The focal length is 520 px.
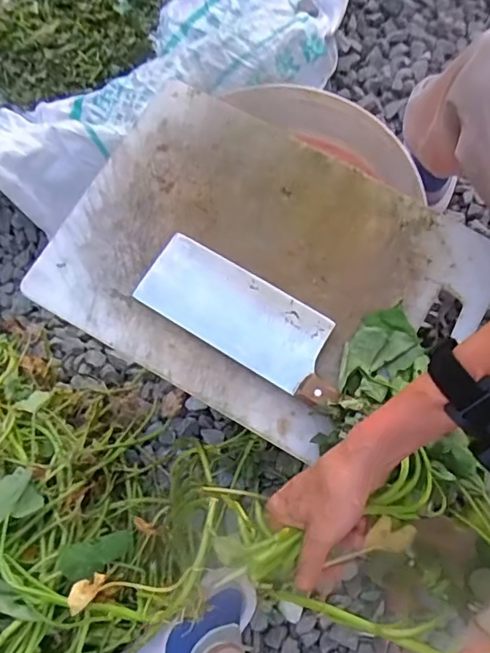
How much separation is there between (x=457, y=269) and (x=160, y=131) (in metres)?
0.332

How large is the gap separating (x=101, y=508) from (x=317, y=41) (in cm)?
80.8

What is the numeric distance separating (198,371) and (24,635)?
35.1 centimetres

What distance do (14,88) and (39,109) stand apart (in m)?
0.082

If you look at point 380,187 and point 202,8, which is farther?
point 202,8

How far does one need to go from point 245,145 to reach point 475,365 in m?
0.337

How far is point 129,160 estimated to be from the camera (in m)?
0.554

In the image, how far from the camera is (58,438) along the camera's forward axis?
692 mm

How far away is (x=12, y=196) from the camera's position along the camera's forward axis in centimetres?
80.6

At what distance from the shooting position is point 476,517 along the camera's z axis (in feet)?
1.307

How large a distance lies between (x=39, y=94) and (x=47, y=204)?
0.260m

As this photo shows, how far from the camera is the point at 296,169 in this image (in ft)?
1.716

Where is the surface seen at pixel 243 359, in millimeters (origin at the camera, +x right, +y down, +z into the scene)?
(0, 32, 474)

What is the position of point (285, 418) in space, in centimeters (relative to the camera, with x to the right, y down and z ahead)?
(3.7, 8.5, 46.5)

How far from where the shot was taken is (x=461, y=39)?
37.04 inches

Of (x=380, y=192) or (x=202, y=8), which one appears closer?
(x=380, y=192)

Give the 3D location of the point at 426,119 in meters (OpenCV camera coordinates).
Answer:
(0.231, -0.260, 0.659)

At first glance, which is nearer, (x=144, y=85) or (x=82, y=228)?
(x=82, y=228)

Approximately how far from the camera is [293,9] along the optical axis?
0.944 metres

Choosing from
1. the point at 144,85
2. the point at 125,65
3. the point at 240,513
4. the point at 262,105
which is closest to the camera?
the point at 240,513

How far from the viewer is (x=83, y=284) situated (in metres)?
0.521

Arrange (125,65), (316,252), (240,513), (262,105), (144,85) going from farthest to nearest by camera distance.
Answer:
(125,65)
(144,85)
(262,105)
(316,252)
(240,513)

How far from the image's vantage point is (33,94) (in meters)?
0.963
